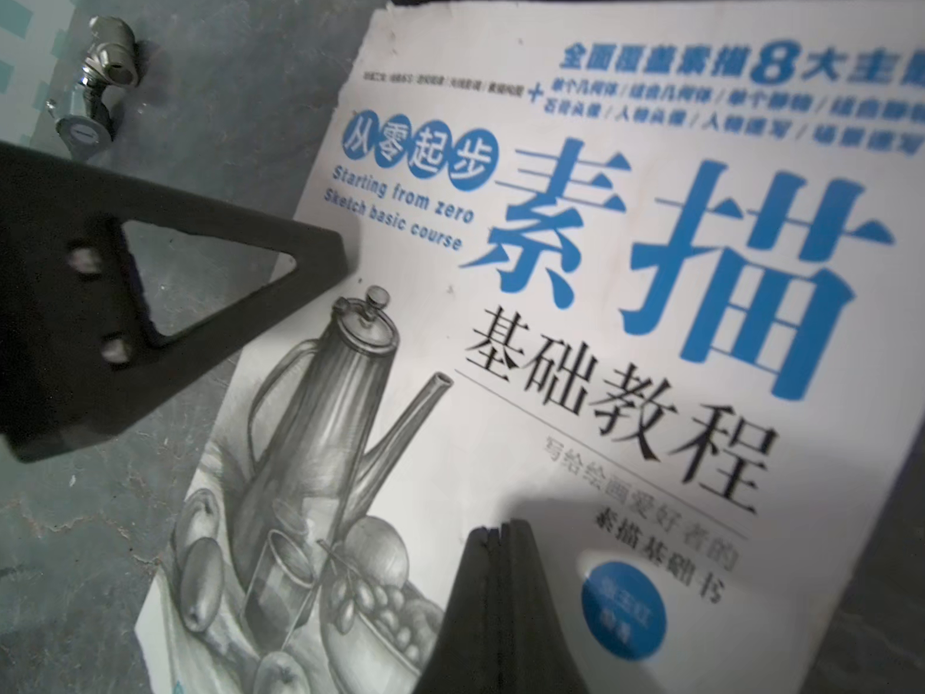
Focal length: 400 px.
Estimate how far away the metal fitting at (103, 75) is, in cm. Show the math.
Physical size: about 9.9 cm
Edges: (67, 147), (128, 26)
Size in pixels = sqrt((128 - 67)^2 + (147 - 26)^2) = 136 px
Distance from the camera = focal length * physical size / size in pixels = 400 * 9.9 / 136 = 29.1 cm
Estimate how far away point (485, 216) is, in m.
0.120
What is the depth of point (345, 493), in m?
0.129
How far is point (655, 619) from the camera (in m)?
0.087
